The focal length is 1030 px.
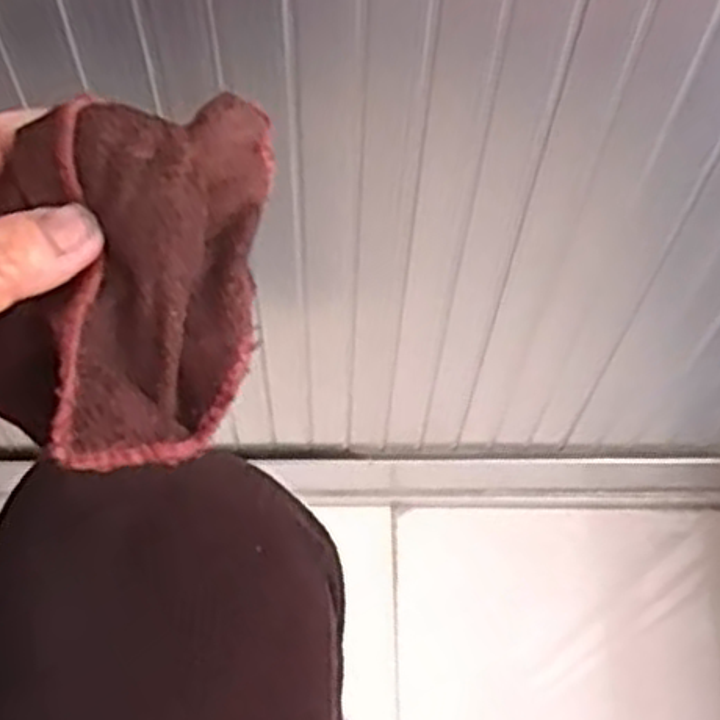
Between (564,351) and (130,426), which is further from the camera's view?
(564,351)

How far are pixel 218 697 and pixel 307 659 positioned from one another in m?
0.044

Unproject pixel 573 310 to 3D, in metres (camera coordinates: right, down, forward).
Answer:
(0.130, -0.029, 0.623)

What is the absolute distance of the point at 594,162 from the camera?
0.496 metres

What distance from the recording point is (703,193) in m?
0.517

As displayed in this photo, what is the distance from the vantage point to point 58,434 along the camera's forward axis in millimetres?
279

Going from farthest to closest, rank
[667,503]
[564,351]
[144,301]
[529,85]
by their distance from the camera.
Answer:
[667,503], [564,351], [529,85], [144,301]

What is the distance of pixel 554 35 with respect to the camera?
0.425m

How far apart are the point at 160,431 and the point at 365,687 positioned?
0.574 m

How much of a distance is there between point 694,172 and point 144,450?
0.326m

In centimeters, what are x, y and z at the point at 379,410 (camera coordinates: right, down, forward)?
(1.5, 3.9, 77.0)

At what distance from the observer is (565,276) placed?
0.589 metres

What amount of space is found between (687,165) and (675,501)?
1.562ft

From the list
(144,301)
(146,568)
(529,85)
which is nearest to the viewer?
(144,301)

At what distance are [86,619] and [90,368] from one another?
5.36 inches

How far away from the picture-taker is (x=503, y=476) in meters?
0.860

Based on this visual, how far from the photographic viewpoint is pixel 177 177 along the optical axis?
28.2cm

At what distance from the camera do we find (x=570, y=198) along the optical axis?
0.522 m

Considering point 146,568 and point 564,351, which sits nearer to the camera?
point 146,568

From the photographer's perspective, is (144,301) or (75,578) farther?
(75,578)

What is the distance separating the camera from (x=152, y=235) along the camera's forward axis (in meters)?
0.280

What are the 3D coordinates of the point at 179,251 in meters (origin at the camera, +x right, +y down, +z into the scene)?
(-0.049, -0.029, 0.283)

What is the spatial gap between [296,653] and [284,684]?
0.043 ft
